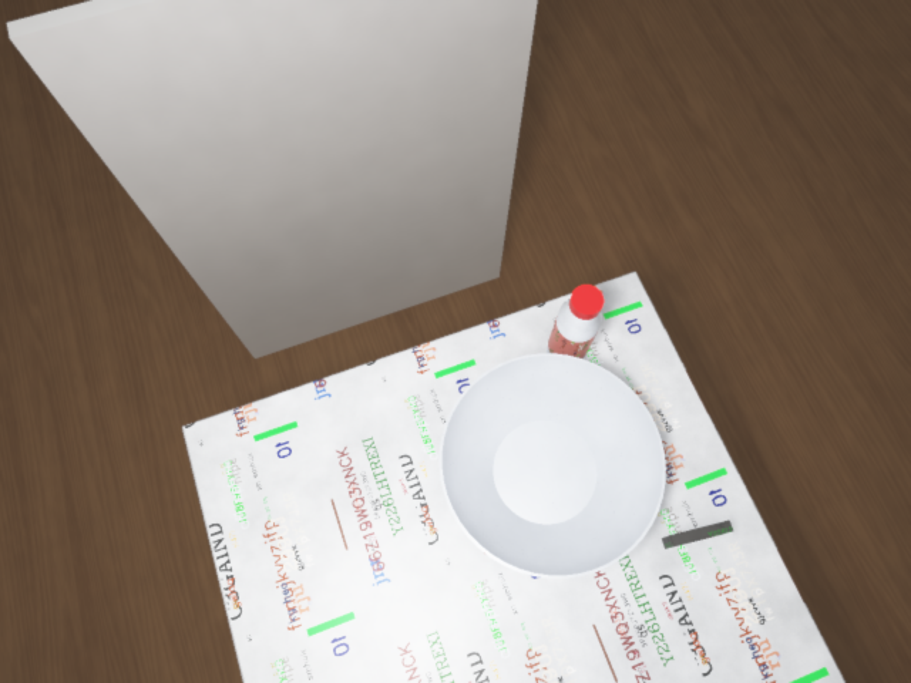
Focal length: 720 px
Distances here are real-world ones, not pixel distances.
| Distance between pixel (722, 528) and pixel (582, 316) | 0.244m |
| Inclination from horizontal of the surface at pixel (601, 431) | 43 deg |
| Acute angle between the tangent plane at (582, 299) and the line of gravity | 90 deg |
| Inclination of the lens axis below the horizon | 69 deg |
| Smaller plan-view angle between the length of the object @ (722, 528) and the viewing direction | 76 deg |
